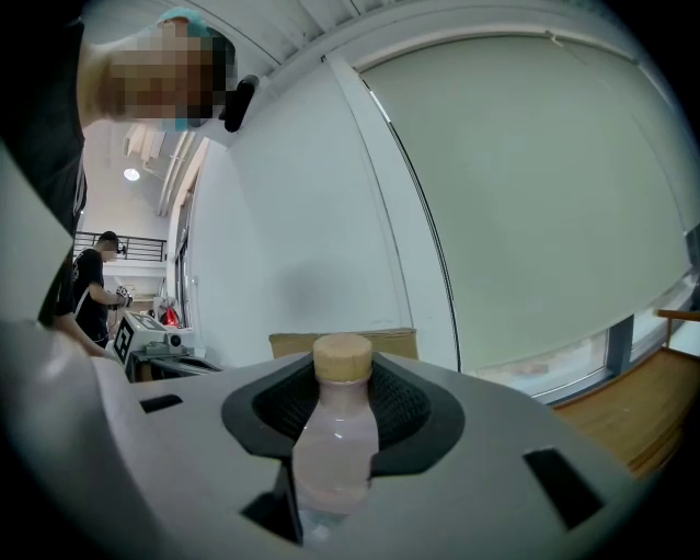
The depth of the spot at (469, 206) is 505mm.
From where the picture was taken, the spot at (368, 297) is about 485mm away.
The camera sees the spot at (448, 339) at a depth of 357mm.
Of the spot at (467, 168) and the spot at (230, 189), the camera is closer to the spot at (467, 168).
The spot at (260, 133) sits 887mm from the camera.
